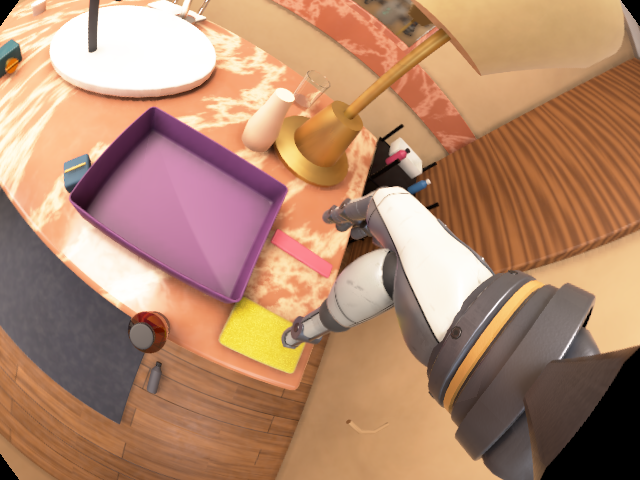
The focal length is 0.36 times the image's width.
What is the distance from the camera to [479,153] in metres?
1.03

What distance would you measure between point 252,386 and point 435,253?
1266mm

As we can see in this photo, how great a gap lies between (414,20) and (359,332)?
1.67 m

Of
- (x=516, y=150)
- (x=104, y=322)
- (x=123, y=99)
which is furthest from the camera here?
(x=516, y=150)

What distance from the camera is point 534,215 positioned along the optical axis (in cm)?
61.2

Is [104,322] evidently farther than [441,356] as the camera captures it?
Yes

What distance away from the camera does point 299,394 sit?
113.1cm

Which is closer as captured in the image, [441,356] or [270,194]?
[441,356]

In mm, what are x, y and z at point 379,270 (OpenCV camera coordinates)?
(25, 13, 96)

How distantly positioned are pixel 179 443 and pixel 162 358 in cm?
47.5

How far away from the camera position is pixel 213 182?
354mm

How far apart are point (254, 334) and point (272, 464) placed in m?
1.31

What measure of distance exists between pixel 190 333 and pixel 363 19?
140.6 centimetres

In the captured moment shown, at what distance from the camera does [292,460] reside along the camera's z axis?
2.867 ft

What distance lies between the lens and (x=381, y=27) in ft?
2.60

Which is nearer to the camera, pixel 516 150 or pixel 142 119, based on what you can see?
pixel 142 119

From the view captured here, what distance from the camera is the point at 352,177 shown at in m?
0.57

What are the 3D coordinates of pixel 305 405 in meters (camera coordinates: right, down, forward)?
(-0.085, 0.970, 1.118)

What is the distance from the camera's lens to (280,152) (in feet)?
1.44

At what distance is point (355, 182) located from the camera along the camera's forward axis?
0.57 meters

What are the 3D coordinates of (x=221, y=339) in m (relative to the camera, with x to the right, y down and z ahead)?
(-0.136, 0.137, 0.279)

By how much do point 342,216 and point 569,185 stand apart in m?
1.00

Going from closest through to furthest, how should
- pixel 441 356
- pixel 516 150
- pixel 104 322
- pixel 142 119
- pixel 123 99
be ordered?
pixel 441 356 < pixel 142 119 < pixel 123 99 < pixel 104 322 < pixel 516 150
